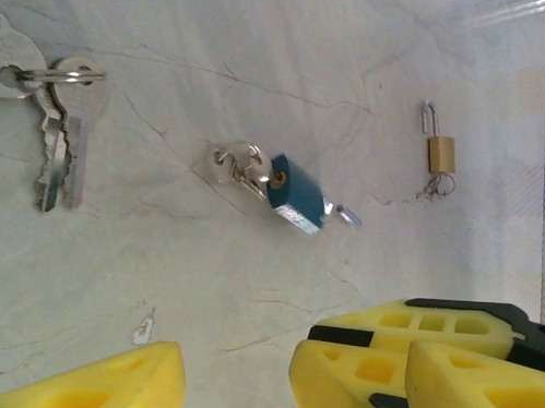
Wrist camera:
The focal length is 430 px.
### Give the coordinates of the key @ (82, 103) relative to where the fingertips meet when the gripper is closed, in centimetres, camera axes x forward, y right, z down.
(2.1, -5.7, -6.2)

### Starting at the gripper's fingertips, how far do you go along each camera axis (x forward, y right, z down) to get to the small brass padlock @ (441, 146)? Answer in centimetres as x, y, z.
(19.5, 10.1, -7.3)

